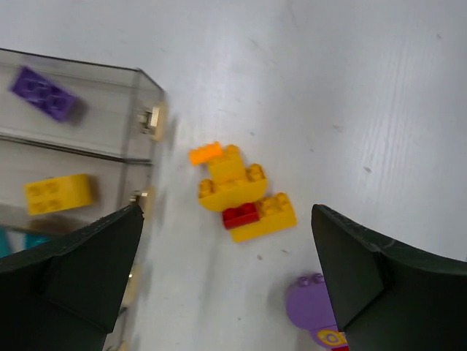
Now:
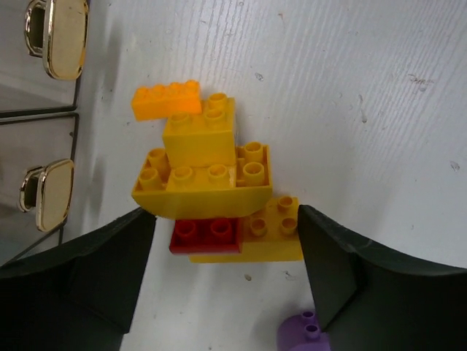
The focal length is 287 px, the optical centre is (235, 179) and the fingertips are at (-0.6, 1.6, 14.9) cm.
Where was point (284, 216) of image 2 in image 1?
[281, 201]
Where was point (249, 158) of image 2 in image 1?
[253, 170]
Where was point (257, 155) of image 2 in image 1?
[256, 168]
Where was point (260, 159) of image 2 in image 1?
[258, 169]
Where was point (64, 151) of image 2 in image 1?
[144, 186]
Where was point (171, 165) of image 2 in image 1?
[215, 183]
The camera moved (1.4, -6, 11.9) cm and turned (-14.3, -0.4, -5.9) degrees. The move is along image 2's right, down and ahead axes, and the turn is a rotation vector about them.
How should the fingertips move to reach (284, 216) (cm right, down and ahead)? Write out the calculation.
Same point in image 1: (281, 201)
Lens distortion: small
Without the rotation = (281, 201) rotated by (14.3, 0.4, 5.9) degrees = (285, 134)
Parallax in y = 134 - 216 = -82 px
Pixels from centre = 134 - 179 = -45 px
Depth = (focal length · move down - pixels from centre · move ahead) / parallax = (287 · (-6) - (-45) · 11.9) / (-82) = (-1722 - (-535.5)) / (-82) = -1186.5 / (-82) = 14.5 cm
Right of the camera = (x - centre x) · depth / focal length = (284 - 235) · 14.5 / 287 = 2.5 cm
Down from the camera = (y - centre y) · depth / focal length = (216 - 179) · 14.5 / 287 = 1.9 cm
Offset = (right, down, depth) - fingertips = (2.5, 1.9, 14.5) - (-0.6, 1.6, 14.9) = (3.1, 0.3, -0.4) cm
Would closing now pinch that exact spot? maybe
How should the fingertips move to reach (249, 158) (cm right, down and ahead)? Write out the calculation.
Same point in image 1: (253, 170)
Lens distortion: small
Without the rotation = (253, 170) rotated by (14.3, 0.4, 5.9) degrees = (260, 98)
Parallax in y = 98 - 158 = -60 px
Pixels from centre = 98 - 179 = -81 px
Depth = (focal length · move down - pixels from centre · move ahead) / parallax = (287 · (-6) - (-81) · 11.9) / (-60) = (-1722 - (-963.9)) / (-60) = -758.1 / (-60) = 12.6 cm
Right of the camera = (x - centre x) · depth / focal length = (249 - 235) · 12.6 / 287 = 0.6 cm
Down from the camera = (y - centre y) · depth / focal length = (158 - 179) · 12.6 / 287 = -0.9 cm
Offset = (right, down, depth) - fingertips = (0.6, -0.9, 12.6) - (-0.6, 1.6, 14.9) = (1.2, -2.5, -2.3) cm
Would closing now pinch that exact spot? no
